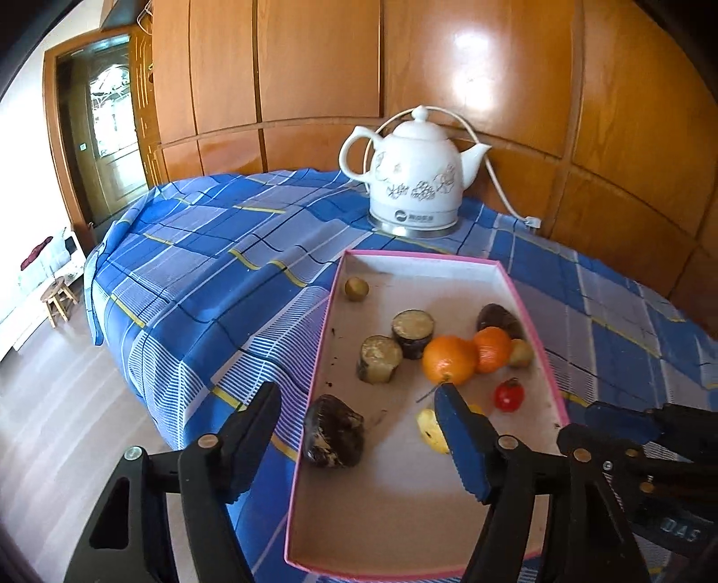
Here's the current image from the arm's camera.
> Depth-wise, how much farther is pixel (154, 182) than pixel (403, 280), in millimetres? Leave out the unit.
1480
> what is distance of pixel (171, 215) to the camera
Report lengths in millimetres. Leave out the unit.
542
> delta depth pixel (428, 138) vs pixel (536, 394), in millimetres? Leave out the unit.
135
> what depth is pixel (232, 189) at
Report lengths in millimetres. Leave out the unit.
609
